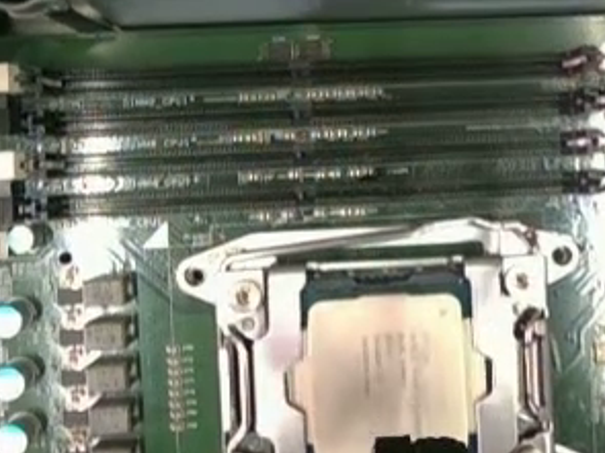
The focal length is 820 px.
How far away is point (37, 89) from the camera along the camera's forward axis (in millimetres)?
197

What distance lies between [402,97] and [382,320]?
56 mm

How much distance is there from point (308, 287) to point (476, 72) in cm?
6.9

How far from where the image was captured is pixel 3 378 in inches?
7.95

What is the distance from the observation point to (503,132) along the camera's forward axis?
0.20 m

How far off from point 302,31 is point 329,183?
39 millimetres

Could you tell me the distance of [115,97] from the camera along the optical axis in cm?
20.5

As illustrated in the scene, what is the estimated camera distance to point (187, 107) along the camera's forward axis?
20.5 centimetres

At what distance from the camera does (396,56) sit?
20.4 cm

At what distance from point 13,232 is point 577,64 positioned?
0.478 ft

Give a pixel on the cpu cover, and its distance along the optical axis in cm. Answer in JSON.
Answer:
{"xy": [374, 257], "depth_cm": 20.6}

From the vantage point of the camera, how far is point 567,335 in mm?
210

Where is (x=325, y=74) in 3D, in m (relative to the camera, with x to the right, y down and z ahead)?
(0.006, -0.039, 0.205)

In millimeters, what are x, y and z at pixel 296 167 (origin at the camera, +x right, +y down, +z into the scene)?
(-1, -15, 206)

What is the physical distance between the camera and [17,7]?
0.18 meters
